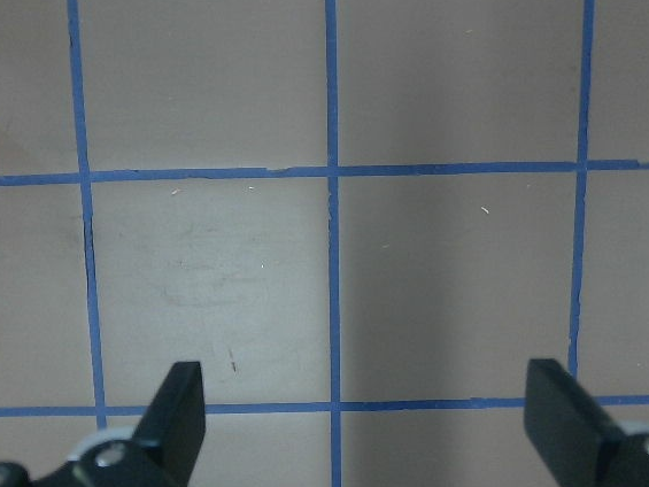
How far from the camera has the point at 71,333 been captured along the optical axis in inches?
20.68

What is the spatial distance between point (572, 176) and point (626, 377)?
0.208 metres

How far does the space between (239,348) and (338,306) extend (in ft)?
0.350

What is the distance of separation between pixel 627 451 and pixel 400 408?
45.1 cm

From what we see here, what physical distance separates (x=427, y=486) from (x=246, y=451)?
186mm

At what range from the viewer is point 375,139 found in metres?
0.515

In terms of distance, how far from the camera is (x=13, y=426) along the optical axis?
0.530 metres

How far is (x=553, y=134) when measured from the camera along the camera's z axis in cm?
51.8

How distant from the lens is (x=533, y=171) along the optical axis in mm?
520

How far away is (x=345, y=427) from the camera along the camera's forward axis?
53.4cm

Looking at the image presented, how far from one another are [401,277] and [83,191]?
0.321 m

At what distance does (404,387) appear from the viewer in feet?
1.745

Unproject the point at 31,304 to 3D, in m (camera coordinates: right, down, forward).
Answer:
(-0.289, 0.061, 0.523)

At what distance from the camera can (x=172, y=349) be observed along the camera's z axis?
527mm

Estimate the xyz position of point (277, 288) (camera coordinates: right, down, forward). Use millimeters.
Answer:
(-46, 45, 524)

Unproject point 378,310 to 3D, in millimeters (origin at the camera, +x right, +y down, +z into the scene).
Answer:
(53, 66, 527)

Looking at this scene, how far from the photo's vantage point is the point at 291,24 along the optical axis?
0.505 meters

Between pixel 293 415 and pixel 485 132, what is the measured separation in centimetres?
33.6
